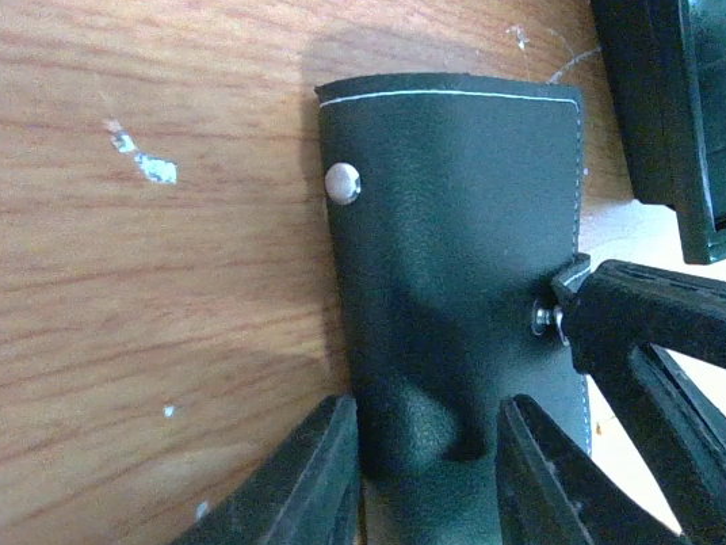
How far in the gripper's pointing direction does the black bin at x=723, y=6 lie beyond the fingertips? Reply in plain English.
The black bin at x=723, y=6 is 3.5 in ahead.

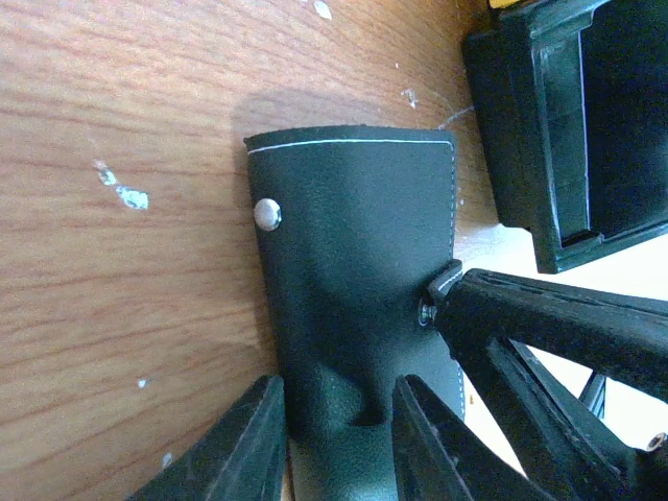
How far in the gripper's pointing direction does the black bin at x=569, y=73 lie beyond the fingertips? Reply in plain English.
The black bin at x=569, y=73 is 3.5 in ahead.

